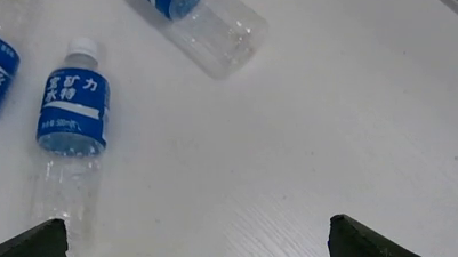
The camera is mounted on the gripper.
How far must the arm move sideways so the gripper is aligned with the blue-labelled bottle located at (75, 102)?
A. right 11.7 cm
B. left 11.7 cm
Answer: B
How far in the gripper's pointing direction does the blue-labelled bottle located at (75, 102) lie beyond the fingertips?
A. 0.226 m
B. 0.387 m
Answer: A
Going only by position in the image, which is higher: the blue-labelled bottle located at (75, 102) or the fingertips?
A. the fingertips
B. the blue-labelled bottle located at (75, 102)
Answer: B
